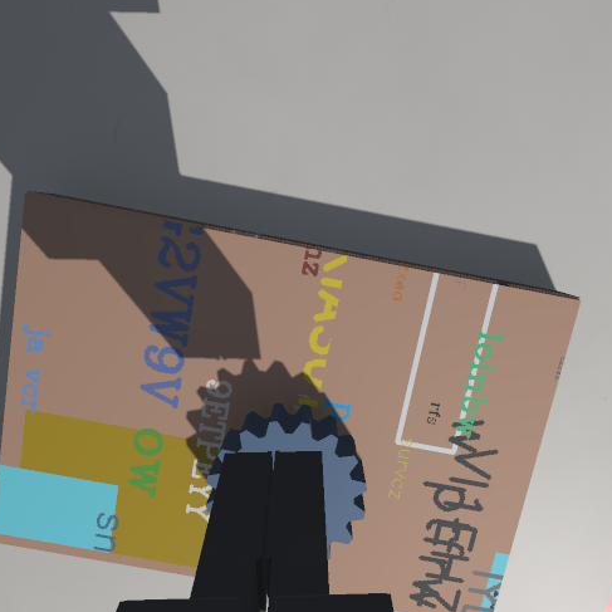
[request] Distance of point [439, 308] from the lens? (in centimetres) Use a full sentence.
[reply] The z-distance from the camera to point [439, 308] is 16.2 centimetres.
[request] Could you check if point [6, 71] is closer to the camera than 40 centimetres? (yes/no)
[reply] Yes.
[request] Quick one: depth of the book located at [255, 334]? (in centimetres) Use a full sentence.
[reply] In this image, the depth of the book located at [255, 334] is roughly 16.5 centimetres.
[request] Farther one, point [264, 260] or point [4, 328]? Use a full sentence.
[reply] When point [264, 260] and point [4, 328] are compared by camera distance, the farther is point [4, 328].
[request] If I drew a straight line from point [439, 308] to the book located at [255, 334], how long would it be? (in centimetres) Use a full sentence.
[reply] The straight-line distance between point [439, 308] and the book located at [255, 334] is 6.5 centimetres.
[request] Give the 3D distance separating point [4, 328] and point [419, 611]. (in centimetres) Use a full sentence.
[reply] The 3D distance between point [4, 328] and point [419, 611] comes to 19.5 centimetres.
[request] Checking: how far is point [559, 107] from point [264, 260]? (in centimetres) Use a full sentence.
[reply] The straight-line distance between point [559, 107] and point [264, 260] is 12.1 centimetres.
